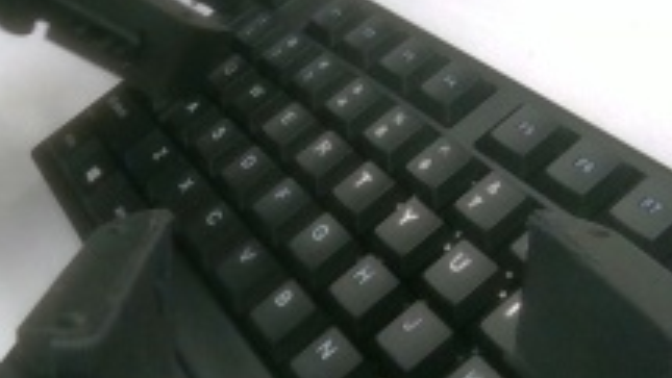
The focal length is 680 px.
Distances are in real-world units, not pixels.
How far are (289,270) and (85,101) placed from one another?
14.5 centimetres

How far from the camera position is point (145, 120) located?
0.766ft

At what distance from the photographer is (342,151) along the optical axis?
0.20 meters

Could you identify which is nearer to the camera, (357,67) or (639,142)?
(639,142)

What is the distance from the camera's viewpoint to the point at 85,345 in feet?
0.22

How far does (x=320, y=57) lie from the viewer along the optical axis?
224 millimetres

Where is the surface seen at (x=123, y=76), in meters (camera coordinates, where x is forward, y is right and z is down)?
(0.170, -0.054, -0.029)

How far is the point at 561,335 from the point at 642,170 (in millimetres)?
94

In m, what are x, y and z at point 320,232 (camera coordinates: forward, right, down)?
(0.182, -0.005, 0.012)

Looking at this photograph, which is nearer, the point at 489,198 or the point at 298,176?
the point at 489,198

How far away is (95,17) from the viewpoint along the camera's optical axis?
15.9cm

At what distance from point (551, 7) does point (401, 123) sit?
0.280 feet

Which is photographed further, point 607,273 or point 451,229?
point 451,229

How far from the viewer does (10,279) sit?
0.23 metres

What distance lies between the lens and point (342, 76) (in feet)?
0.71

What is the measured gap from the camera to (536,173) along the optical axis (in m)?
0.18

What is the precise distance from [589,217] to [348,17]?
109 millimetres

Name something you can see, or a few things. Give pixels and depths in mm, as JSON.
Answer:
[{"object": "keyboard", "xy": [376, 151], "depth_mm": 195}]
